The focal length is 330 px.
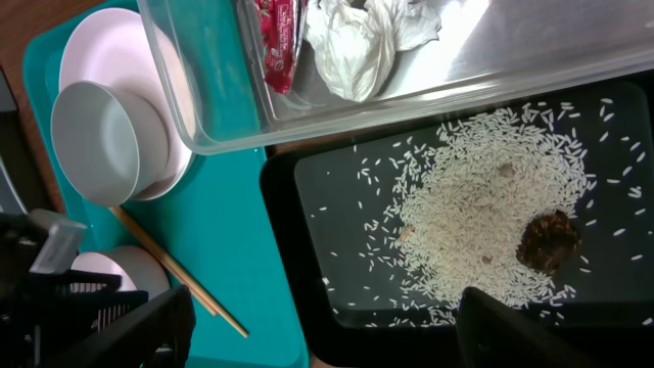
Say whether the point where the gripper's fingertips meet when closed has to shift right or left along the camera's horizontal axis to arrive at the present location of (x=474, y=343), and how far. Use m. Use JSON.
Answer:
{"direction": "right", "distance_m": 0.039}

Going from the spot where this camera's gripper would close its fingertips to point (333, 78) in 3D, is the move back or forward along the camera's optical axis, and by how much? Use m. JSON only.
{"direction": "forward", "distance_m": 0.129}

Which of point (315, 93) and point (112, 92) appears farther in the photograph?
point (112, 92)

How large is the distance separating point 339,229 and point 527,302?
154mm

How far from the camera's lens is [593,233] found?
221 millimetres

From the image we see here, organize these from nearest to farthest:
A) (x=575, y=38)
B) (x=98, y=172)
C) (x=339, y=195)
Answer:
(x=575, y=38) < (x=339, y=195) < (x=98, y=172)

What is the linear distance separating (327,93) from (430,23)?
0.089 m

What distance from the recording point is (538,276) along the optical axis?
239mm

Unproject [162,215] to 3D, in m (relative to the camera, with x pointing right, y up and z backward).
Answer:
(-0.180, -0.037, -0.369)

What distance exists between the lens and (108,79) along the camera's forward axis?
350 millimetres

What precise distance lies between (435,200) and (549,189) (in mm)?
75

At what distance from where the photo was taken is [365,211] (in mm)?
279

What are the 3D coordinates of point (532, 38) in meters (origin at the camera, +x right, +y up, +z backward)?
(0.133, 0.092, -0.209)

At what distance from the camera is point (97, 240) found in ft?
1.387

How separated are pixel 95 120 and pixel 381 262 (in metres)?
0.327

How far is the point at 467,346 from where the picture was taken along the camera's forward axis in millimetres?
89

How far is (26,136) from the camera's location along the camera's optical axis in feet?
1.422

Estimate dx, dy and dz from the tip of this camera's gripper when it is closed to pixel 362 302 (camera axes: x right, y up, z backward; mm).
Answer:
(35, -74, -206)

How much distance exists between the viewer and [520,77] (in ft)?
0.711

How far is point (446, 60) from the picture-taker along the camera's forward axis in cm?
22.9

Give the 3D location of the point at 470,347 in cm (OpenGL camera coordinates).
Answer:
(3.9, -4.3, -8.7)

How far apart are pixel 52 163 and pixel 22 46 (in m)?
0.144

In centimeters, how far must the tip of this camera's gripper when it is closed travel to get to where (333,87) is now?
17.1

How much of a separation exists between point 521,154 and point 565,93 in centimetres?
4.5

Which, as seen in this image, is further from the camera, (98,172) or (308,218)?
(98,172)

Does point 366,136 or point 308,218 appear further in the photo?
point 308,218

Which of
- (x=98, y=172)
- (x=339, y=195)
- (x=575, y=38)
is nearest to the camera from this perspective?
(x=575, y=38)
